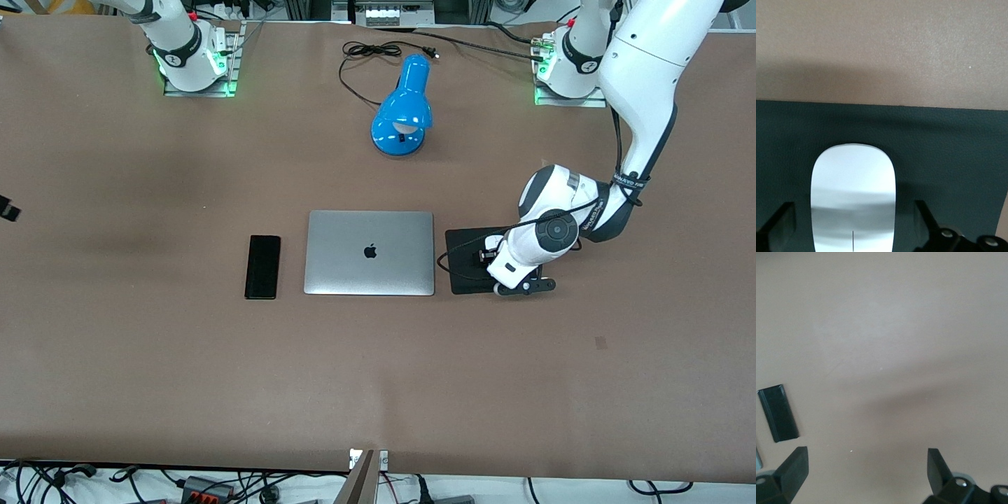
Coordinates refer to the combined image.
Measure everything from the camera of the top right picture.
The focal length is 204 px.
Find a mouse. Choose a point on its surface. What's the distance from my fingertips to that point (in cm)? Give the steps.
Where the fingertips would meet: at (855, 205), depth ≈ 16.4 cm
Mouse: at (853, 199), depth ≈ 14.6 cm
Ahead = object depth - fingertip depth = 14.6 - 16.4 = -1.8 cm
Right of the fingertips ≈ 0.0 cm
Down from the fingertips ≈ -1.1 cm
Distance = sqrt(ahead^2 + right^2 + down^2) = sqrt((-1.8)^2 + 0.0^2 + (-1.1)^2) = 2.1 cm
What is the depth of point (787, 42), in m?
0.12
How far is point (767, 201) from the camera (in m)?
0.16
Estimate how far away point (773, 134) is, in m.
0.14
